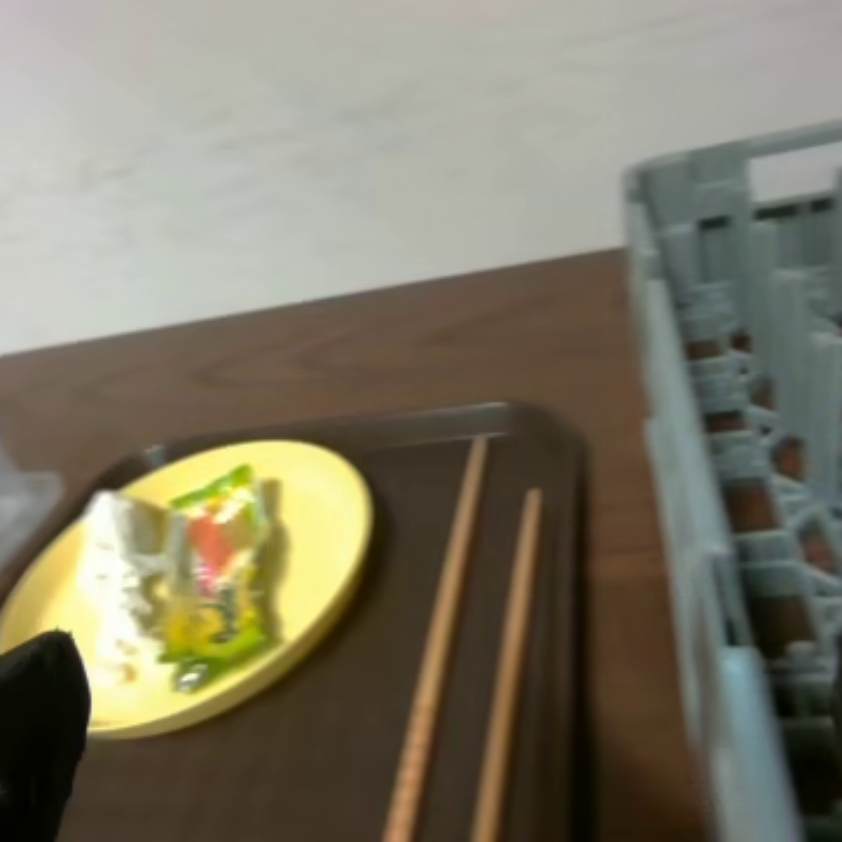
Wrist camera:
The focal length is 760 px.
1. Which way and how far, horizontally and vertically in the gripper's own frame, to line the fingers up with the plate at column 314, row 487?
Left: 7.1 cm, down: 13.0 cm.
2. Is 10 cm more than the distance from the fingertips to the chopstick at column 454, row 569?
No.
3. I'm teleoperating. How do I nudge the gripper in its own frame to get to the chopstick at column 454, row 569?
Right: 0.3 cm, down: 13.0 cm, forward: 20.7 cm.
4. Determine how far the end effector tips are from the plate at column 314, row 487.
Approx. 31.5 cm.
